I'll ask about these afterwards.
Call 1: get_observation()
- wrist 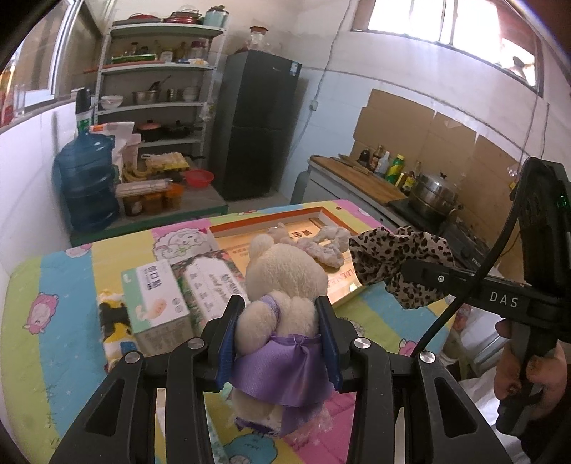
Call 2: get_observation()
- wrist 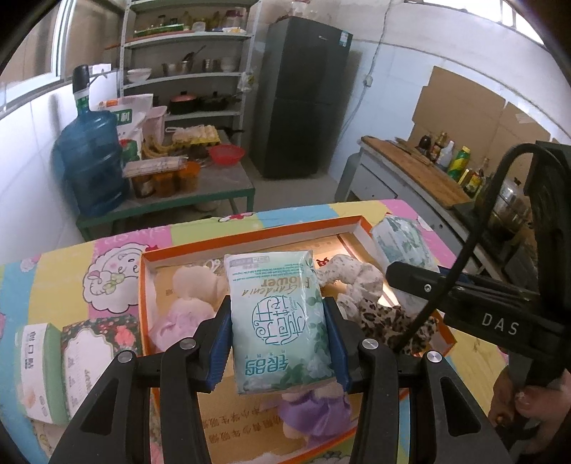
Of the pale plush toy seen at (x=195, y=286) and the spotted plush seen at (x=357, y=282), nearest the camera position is the pale plush toy.
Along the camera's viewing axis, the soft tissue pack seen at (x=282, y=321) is 9.8 centimeters out.
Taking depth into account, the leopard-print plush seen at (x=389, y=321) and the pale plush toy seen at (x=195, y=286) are 18.1 centimeters apart.
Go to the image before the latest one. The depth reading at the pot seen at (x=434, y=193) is 88.0 centimeters.
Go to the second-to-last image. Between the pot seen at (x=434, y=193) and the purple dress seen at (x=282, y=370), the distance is 113.9 centimeters.
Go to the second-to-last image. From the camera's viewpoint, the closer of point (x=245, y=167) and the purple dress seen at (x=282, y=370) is the purple dress seen at (x=282, y=370).
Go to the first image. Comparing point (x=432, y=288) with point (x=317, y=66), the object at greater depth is point (x=317, y=66).
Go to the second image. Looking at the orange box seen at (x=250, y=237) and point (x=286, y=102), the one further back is point (x=286, y=102).
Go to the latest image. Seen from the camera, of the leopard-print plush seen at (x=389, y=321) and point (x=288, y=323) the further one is the leopard-print plush seen at (x=389, y=321).
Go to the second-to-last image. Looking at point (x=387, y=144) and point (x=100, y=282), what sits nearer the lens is point (x=100, y=282).
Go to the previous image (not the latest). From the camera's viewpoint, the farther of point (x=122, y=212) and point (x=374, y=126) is point (x=374, y=126).
